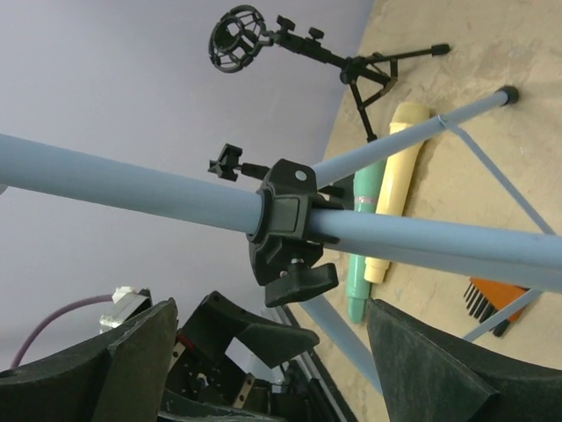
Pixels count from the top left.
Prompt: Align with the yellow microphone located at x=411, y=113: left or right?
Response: right

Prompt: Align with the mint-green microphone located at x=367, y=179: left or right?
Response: right

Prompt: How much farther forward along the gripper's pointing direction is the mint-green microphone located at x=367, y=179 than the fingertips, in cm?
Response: approx. 34.1 cm

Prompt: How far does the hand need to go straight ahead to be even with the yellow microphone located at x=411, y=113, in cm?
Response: approx. 34.3 cm

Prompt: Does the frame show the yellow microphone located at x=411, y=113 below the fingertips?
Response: no

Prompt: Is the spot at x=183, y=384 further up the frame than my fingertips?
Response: no

